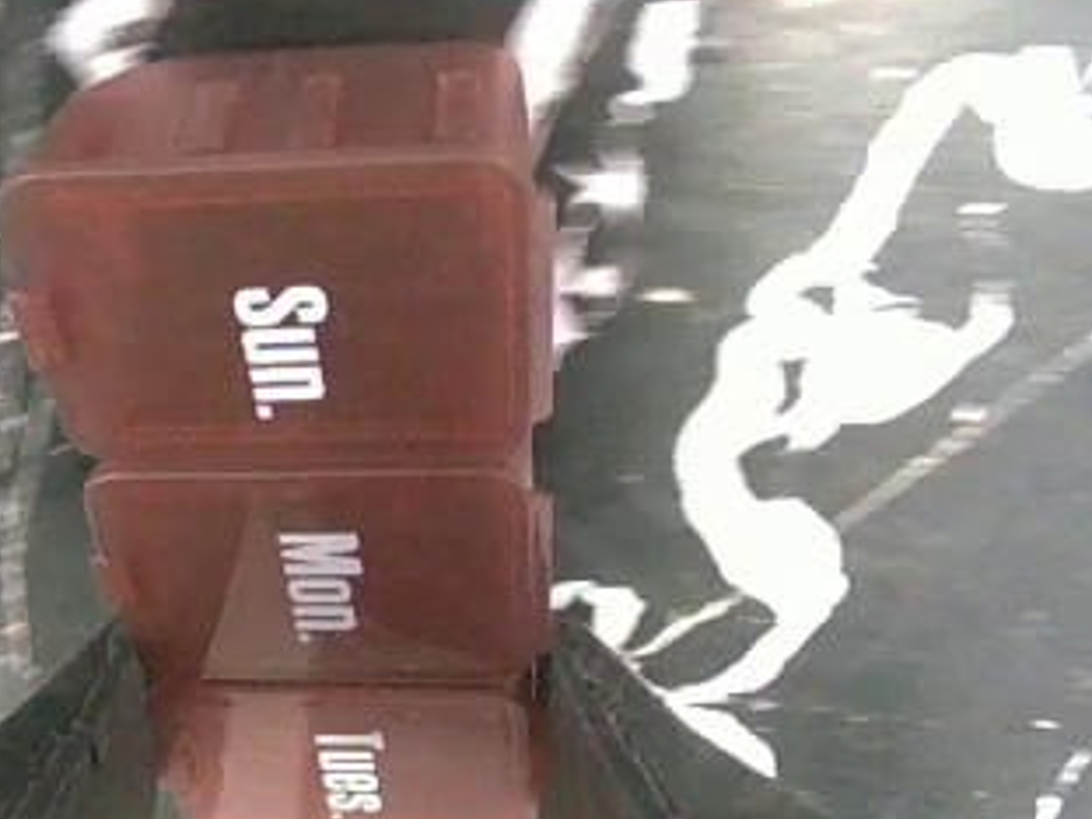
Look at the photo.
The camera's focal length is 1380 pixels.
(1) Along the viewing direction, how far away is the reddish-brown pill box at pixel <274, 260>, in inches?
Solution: I'd say 3.9 inches.
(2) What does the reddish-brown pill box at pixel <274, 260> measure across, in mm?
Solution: Maybe 40 millimetres.
